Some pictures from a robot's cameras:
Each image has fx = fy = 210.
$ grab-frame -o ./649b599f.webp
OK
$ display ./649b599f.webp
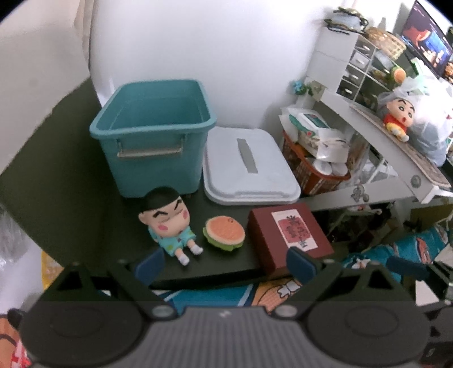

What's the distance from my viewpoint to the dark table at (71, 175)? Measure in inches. approximately 10.9 inches
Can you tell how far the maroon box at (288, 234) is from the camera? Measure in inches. approximately 12.0 inches
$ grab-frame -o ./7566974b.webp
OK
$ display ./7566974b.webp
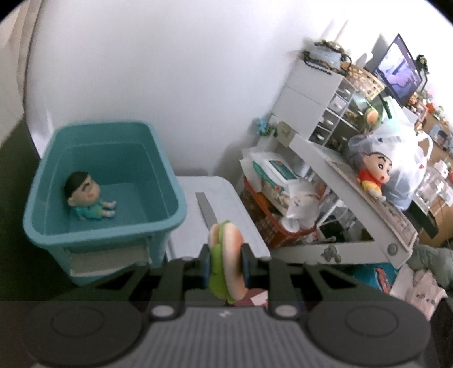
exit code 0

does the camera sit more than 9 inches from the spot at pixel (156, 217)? yes
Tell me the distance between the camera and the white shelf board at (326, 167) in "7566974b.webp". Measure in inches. approximately 15.7 inches
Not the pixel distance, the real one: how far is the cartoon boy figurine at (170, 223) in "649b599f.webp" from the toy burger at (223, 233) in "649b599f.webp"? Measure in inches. approximately 3.3 inches
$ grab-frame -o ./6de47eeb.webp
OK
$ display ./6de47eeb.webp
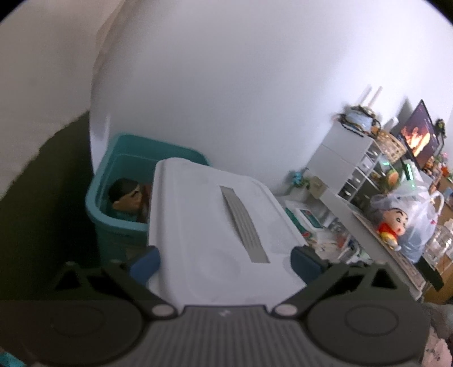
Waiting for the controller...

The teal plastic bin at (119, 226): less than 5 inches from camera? no
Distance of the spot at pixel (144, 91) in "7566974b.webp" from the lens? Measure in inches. approximately 15.1 inches
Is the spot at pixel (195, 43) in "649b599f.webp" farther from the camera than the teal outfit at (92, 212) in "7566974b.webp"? yes
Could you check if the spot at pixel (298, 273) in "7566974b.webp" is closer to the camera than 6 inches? yes
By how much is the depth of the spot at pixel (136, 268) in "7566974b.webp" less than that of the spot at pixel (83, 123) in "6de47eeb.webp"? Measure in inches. 8.3 inches
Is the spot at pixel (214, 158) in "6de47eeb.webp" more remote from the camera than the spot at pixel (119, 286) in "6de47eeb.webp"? yes
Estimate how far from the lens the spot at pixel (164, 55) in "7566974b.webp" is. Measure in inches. approximately 13.5 inches
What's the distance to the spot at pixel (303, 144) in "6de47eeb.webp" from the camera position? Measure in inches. approximately 22.9 inches
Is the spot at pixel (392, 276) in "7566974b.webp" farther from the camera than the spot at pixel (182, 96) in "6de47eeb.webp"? yes
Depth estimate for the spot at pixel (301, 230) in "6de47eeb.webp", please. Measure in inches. approximately 19.4 inches
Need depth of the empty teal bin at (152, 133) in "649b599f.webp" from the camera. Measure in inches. approximately 10.3 inches
